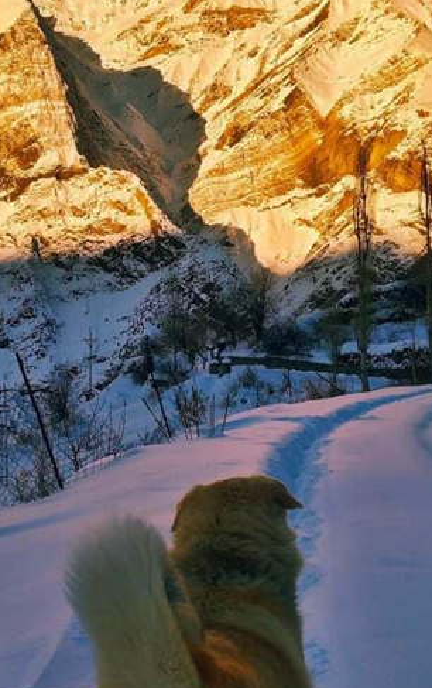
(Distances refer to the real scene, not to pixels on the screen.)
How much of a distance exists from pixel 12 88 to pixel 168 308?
3238 centimetres

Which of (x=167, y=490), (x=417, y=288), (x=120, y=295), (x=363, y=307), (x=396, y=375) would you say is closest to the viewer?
(x=167, y=490)

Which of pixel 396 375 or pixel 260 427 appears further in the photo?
pixel 396 375

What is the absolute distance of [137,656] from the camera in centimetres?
133

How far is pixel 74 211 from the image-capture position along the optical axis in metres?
66.5

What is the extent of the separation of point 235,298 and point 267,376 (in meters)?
25.6

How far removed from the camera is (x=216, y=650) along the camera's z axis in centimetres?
159

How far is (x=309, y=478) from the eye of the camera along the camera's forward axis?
7.40m

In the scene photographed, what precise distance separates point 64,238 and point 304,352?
32751 mm

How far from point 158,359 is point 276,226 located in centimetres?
3512

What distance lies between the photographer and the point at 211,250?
63.9 meters

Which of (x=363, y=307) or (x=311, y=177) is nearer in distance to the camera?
(x=363, y=307)

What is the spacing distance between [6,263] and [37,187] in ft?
28.5

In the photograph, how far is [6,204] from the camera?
67601 millimetres

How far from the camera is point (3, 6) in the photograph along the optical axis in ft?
250

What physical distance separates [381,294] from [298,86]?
124 feet

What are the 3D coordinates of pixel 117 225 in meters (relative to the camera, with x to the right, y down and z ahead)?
(-8.51, -10.26, 65.66)

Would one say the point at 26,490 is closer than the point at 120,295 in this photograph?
Yes

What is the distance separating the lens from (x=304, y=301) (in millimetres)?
57187

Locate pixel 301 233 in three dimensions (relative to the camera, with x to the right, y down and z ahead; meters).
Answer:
(7.71, -9.93, 68.49)

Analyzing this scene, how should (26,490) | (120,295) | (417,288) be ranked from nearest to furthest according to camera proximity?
(26,490), (417,288), (120,295)

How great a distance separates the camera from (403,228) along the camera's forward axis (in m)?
59.2

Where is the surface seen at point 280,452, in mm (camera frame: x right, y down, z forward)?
(713, 1209, 8347)
